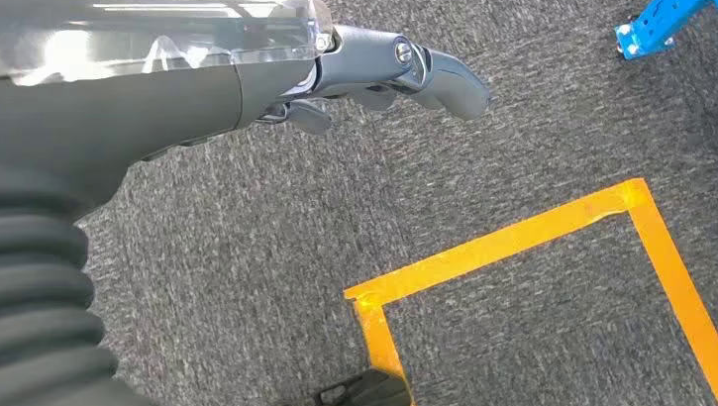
pixel of the yellow tape ... (514, 243)
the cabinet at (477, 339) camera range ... No cabinet in this image.
